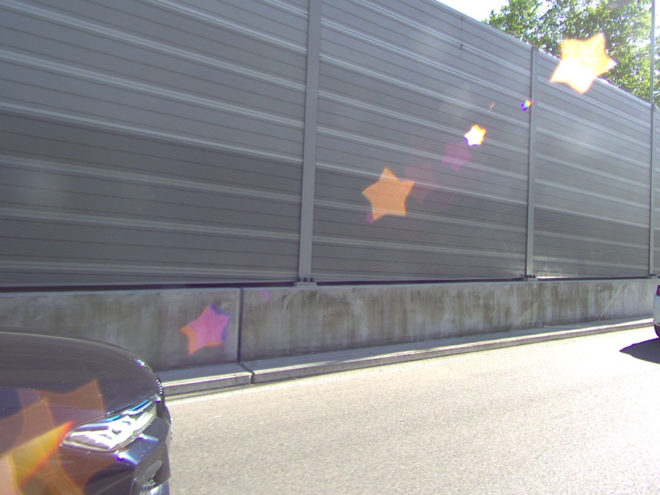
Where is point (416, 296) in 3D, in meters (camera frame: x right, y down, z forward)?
(1.36, 0.74, 6.68)

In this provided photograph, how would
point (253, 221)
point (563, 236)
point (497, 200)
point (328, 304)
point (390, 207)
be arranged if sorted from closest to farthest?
point (253, 221)
point (328, 304)
point (390, 207)
point (497, 200)
point (563, 236)

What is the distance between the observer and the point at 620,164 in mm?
10371

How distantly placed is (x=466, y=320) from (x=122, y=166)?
572cm

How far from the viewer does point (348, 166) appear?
6.22 m

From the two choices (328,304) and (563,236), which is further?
(563,236)

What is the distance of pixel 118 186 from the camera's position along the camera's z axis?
4.60m

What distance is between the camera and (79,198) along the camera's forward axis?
14.4 ft

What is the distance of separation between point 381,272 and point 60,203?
14.2 feet

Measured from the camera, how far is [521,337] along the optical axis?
23.8 feet

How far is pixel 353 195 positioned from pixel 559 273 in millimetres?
5421

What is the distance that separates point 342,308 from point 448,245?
2.46 m

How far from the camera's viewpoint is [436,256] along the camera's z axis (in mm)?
7151

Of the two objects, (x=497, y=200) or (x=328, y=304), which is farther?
(x=497, y=200)

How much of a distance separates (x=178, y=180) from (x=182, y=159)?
0.83ft

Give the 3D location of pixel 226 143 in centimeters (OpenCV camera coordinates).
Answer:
(-130, -125, 526)

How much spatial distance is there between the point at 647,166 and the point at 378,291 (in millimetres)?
9291

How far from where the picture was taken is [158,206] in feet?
15.8

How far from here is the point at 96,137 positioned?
176 inches

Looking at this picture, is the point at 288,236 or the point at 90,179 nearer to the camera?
the point at 90,179

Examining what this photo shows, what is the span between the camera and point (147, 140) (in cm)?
479

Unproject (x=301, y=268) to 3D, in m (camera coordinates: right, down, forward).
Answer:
(-0.40, 0.28, 5.77)

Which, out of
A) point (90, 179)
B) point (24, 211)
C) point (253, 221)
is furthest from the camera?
point (253, 221)
